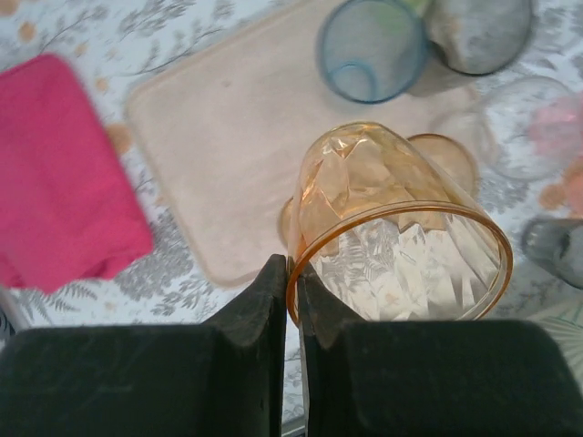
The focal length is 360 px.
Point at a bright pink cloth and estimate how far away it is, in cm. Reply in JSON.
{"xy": [74, 223], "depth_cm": 40.7}
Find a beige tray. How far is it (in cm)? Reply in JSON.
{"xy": [225, 123], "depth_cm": 42.7}
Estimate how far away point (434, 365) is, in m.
0.032
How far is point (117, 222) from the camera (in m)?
0.415
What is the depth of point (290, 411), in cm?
47.7
